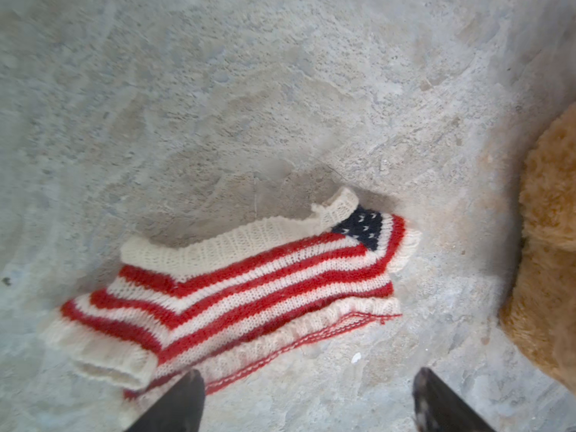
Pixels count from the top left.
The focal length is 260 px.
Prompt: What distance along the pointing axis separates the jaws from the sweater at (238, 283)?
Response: 6.2 centimeters

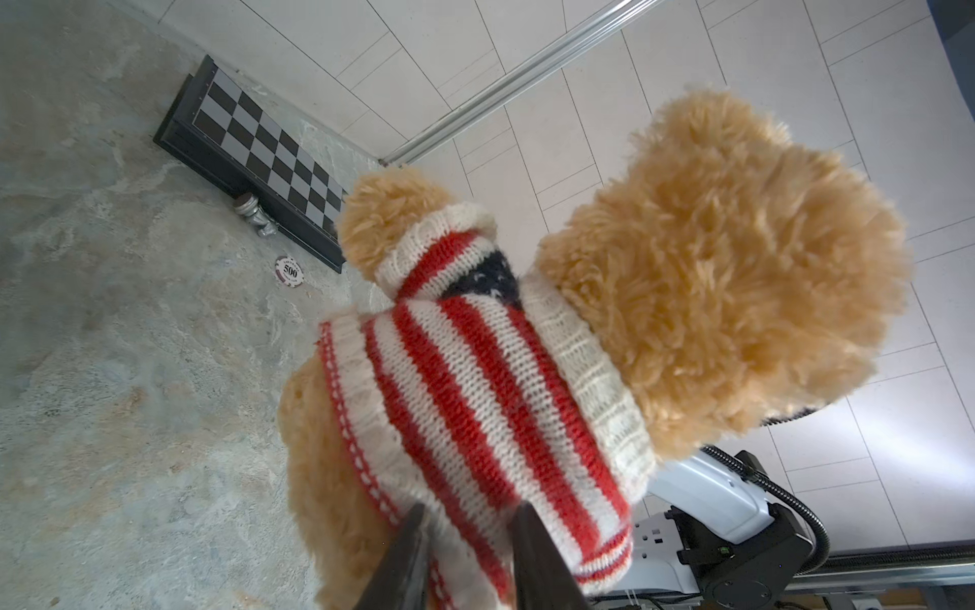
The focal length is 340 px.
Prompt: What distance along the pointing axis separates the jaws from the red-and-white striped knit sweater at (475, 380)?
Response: 1.6 centimeters

